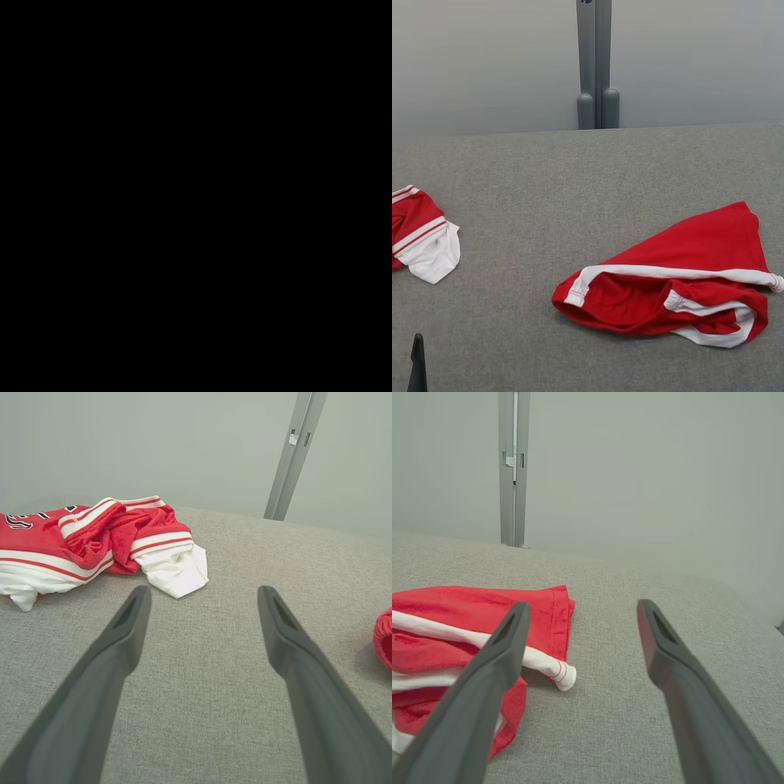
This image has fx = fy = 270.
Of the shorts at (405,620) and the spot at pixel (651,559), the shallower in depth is the shorts at (405,620).
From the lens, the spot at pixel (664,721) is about 237 mm away.
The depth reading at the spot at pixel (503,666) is 80 mm.
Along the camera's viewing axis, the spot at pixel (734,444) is 704 mm out.
